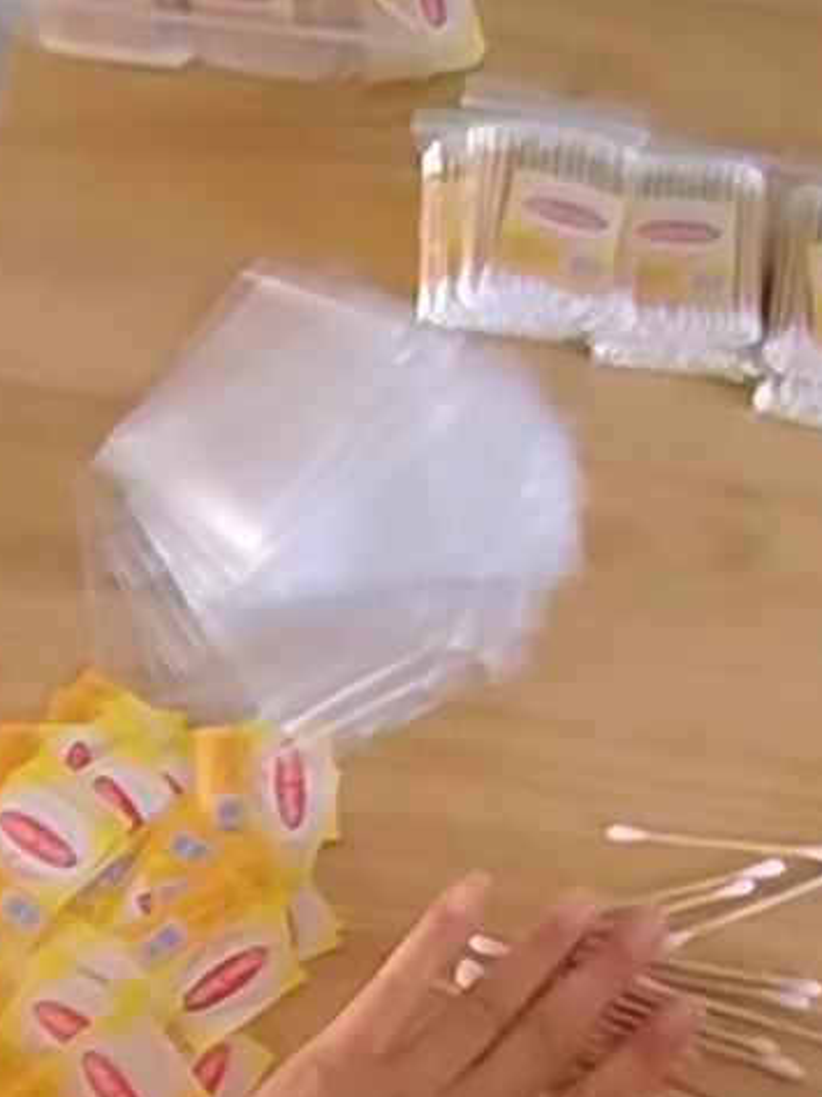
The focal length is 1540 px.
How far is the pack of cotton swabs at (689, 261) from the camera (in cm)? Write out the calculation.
Endpoints: (679, 146), (679, 374)
Actual size ≈ 8.0 cm
Size in the image = 374 − 146 = 228 px
Depth = focal length × actual size / size in the image = 1540 × 8.0 / 228 = 54.0 cm
